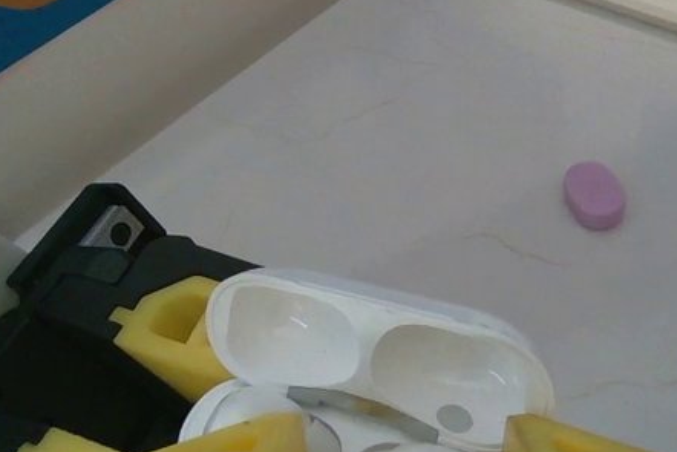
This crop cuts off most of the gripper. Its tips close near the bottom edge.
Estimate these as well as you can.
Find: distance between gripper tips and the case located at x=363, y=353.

Approximately 0.015 m.

